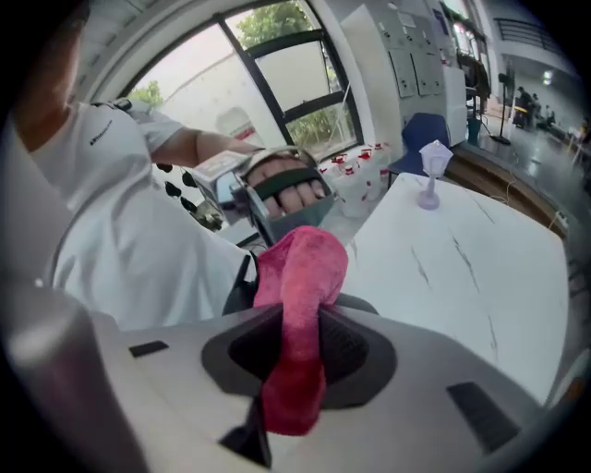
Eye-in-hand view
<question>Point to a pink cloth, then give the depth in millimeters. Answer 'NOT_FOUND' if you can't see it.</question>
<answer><300, 277>, 98 mm</answer>
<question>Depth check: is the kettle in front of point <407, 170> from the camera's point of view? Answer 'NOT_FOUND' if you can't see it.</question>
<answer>NOT_FOUND</answer>
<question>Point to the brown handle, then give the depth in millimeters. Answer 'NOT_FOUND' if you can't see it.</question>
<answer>NOT_FOUND</answer>
